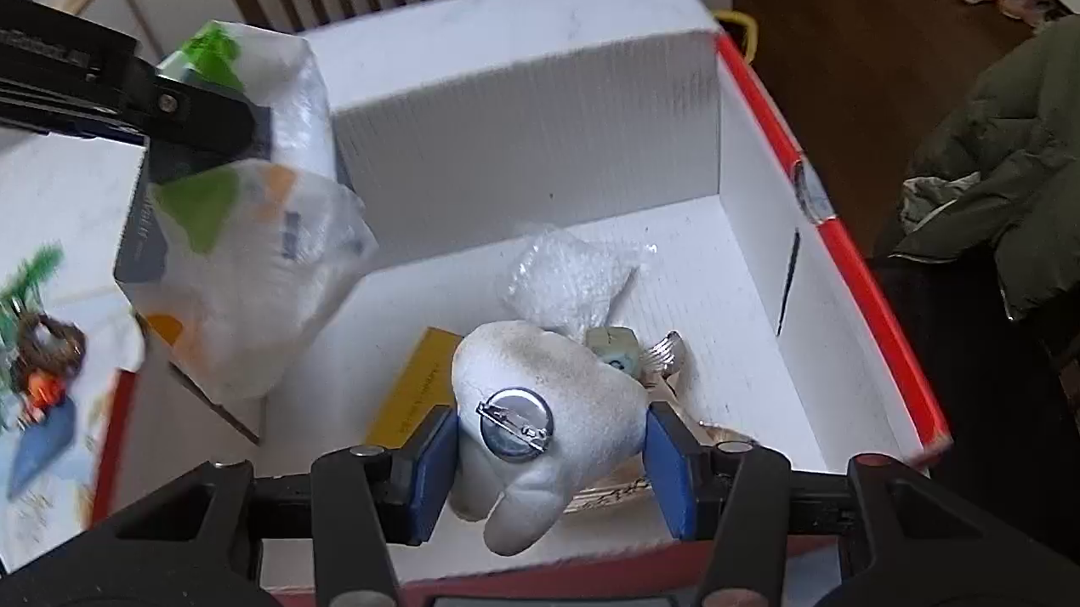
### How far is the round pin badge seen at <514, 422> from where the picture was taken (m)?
Around 0.131 m.

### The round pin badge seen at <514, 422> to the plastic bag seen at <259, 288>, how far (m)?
0.095 m

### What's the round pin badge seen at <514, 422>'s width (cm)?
1.5 cm wide.

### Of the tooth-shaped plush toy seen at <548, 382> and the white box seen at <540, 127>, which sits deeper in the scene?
It's the white box.

